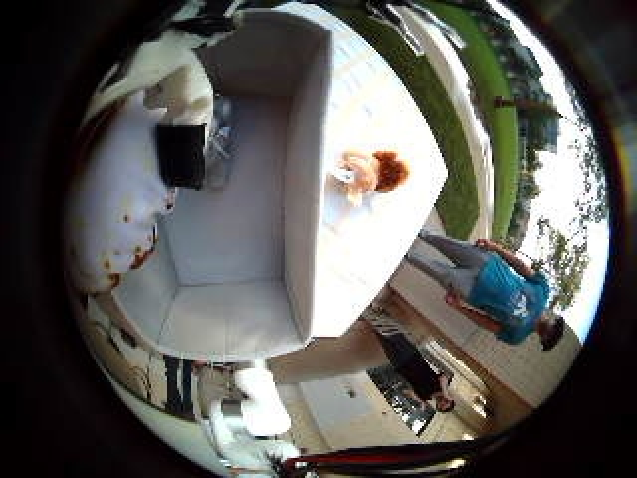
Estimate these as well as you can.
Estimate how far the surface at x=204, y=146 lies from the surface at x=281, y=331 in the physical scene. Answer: 9.6 in.
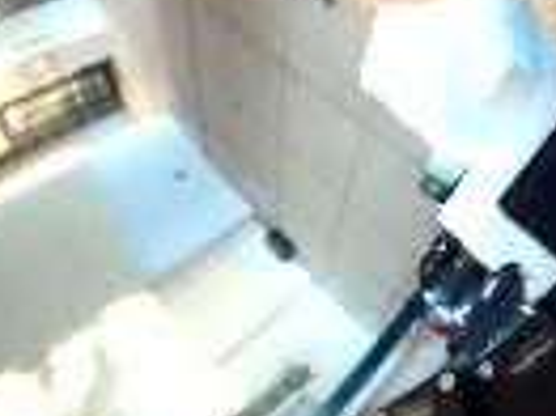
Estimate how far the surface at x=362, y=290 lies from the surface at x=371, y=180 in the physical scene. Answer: 51.7 in.
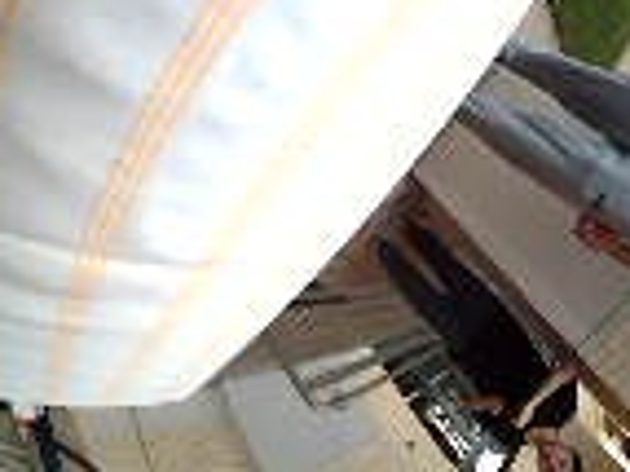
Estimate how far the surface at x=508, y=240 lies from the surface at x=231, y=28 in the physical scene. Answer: 61.4 in.
